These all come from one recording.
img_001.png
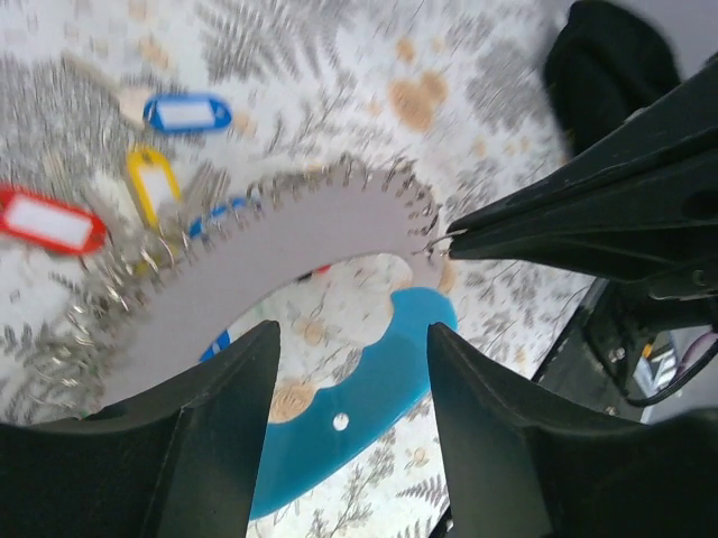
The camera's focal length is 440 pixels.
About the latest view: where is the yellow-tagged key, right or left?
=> Left.
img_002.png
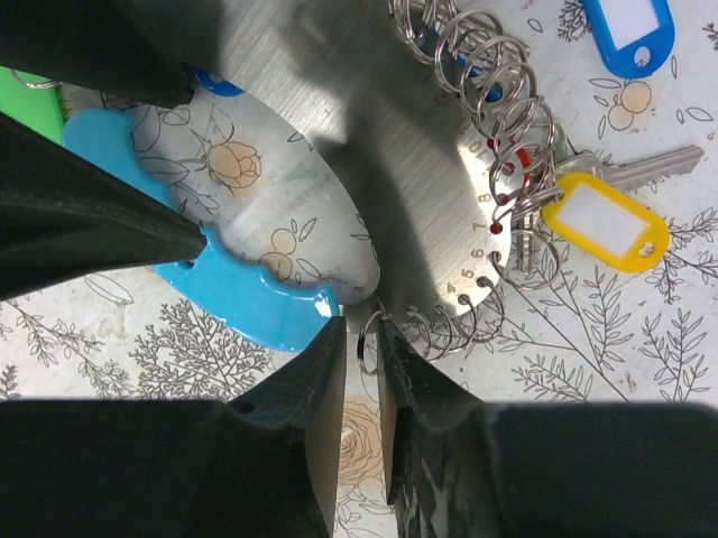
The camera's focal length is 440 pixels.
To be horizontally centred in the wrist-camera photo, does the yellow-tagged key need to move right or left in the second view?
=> Left.
